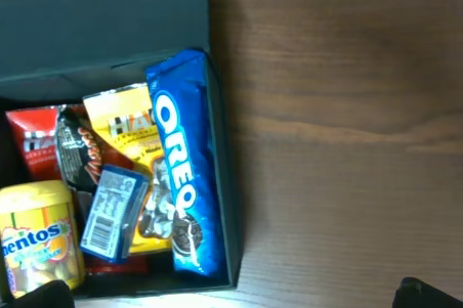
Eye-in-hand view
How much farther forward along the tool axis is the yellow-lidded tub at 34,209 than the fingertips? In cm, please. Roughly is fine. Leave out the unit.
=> 15
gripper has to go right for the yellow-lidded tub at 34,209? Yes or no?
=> No
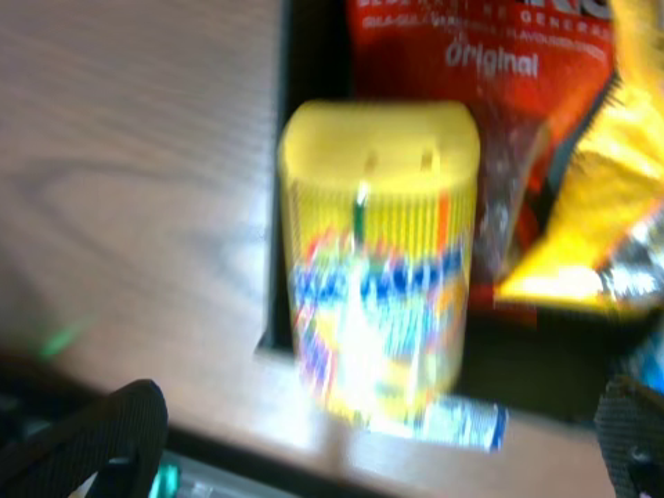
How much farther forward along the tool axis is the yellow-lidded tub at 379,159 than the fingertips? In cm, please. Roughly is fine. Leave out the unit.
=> 4
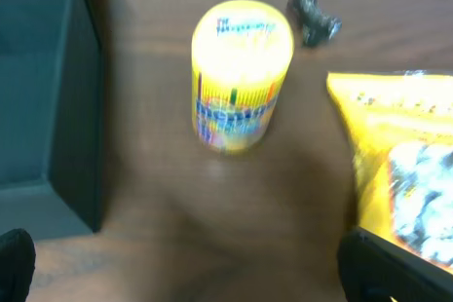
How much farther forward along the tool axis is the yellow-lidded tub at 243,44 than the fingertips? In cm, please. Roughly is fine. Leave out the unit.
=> 10
